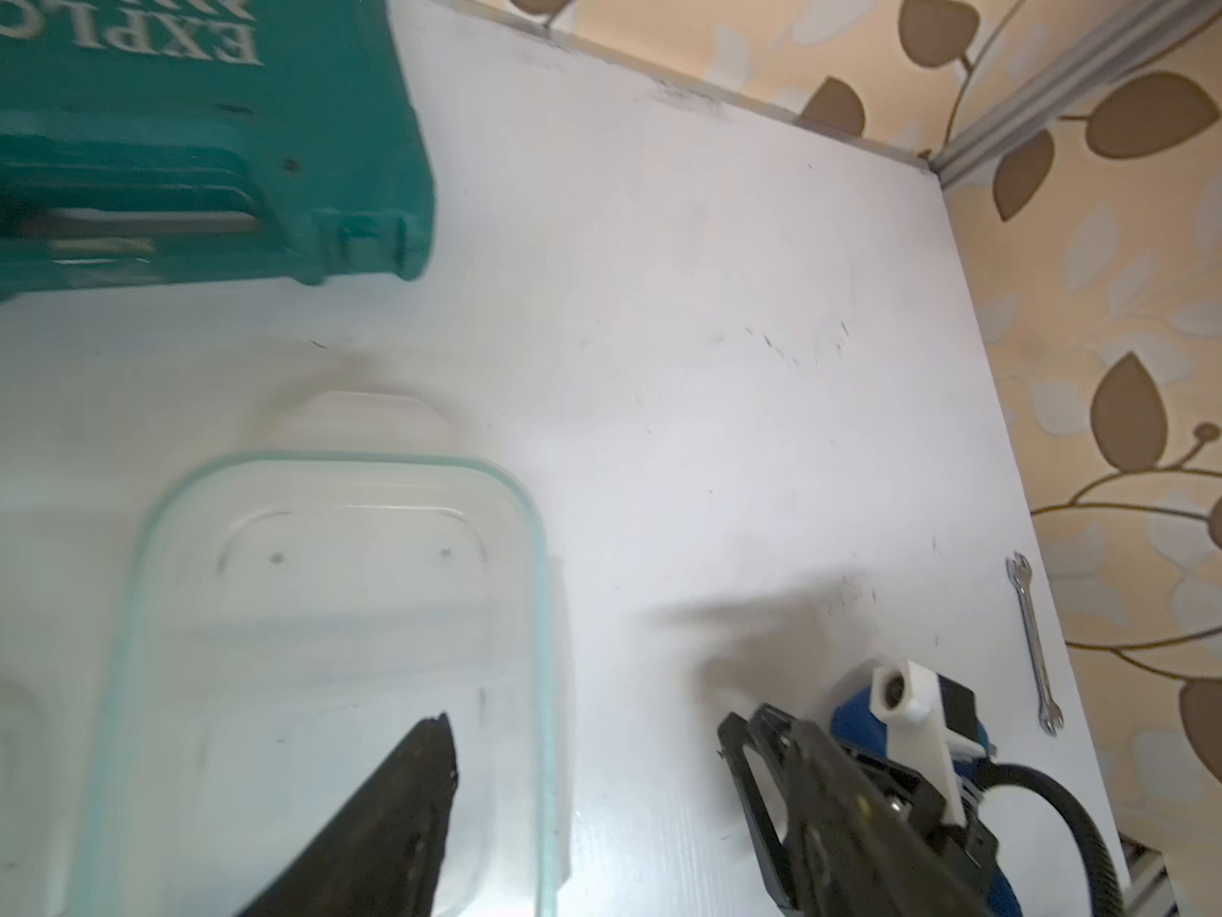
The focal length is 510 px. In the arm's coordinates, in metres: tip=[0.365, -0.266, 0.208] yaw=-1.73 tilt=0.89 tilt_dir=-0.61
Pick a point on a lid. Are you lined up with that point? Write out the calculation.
Lid: pixel (333, 603)
Spot straight below the gripper: (438, 675)
Error right in the picture ≈ -0.051 m
Error up in the picture ≈ 0.031 m
Picture right, in the arm's axes = (cos(yaw), sin(yaw)) = (cos(-1.73), sin(-1.73)) = (-0.159, -0.987)
Picture up, in the arm's axes = (-sin(yaw), cos(yaw)) = (0.987, -0.159)
Move = error right × picture right + error up × picture up = -0.051 × (-0.159, -0.987) + 0.031 × (0.987, -0.159) = (0.039, 0.045) m
Goal = tip + move = (0.365, -0.266) + (0.039, 0.045) = (0.404, -0.221) m
Length of the move = √(0.039² + 0.045²) = 0.060 m
Lined up (within 0.02 m)? 0.060 ≥ 0.02, so no
